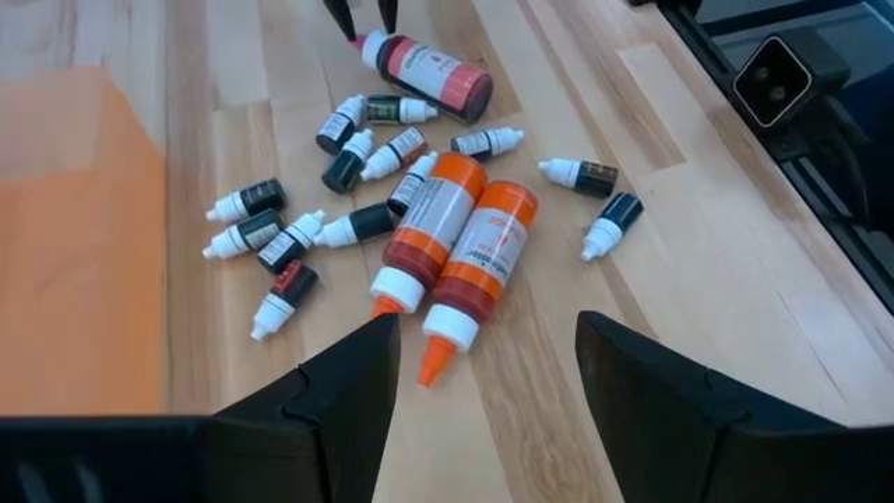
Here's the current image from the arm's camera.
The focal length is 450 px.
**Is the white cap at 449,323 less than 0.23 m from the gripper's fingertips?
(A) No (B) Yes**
(B) Yes

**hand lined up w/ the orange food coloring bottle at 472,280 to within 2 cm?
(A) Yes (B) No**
(B) No

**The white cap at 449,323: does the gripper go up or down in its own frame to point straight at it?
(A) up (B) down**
(B) down

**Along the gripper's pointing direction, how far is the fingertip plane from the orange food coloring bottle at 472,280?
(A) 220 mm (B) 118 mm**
(B) 118 mm

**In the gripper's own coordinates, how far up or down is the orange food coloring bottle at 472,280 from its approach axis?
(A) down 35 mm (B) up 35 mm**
(A) down 35 mm

